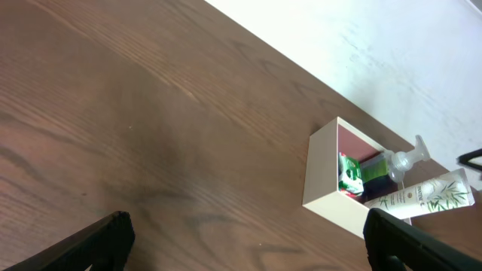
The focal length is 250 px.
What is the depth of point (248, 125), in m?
0.52
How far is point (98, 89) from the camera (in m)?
0.39
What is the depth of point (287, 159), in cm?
52.1
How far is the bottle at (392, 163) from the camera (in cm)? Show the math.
Real size ≈ 7.1 cm
Edges: (385, 150), (401, 181)
Apparent size = √((401 − 385)² + (181 − 150)²) = 35 px
Distance = focal length × real size / apparent size = 250 × 7.1 / 35 = 50.7 cm
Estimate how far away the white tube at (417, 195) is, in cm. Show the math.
Real size ≈ 5.1 cm
Edges: (414, 185), (423, 214)
Apparent size = √((423 − 414)² + (214 − 185)²) = 30 px
Distance = focal length × real size / apparent size = 250 × 5.1 / 30 = 42.5 cm
